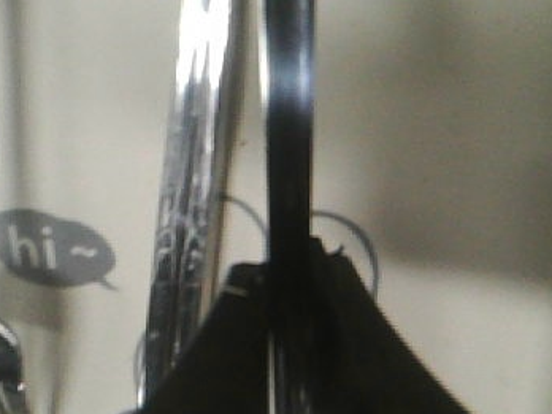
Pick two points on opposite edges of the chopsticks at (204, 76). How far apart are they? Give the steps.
Real size: about 1.4 cm
Endpoints: (175, 73), (241, 81)
Apparent size = sqrt((241 - 175)^2 + (81 - 73)^2) = 66 px
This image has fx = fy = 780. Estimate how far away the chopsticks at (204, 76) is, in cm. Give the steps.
Distance from the camera = focal length * real size / apparent size = 780 * 1.4 / 66 = 16.5 cm
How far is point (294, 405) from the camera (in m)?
0.12
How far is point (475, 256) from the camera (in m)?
0.15
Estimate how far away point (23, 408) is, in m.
0.18
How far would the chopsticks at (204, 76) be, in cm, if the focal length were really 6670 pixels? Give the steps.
Distance from the camera = focal length * real size / apparent size = 6670 * 1.4 / 66 = 141.5 cm
